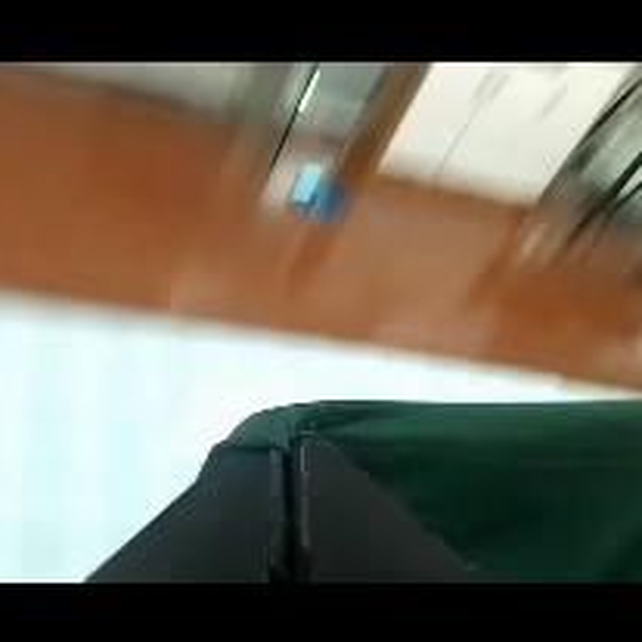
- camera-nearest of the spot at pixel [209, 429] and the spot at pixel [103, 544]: spot at pixel [103, 544]
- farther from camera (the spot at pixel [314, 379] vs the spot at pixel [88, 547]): spot at pixel [314, 379]
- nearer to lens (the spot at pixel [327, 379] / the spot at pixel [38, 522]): spot at pixel [38, 522]
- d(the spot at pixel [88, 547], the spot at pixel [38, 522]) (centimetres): 5
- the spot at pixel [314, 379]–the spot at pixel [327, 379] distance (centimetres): 2
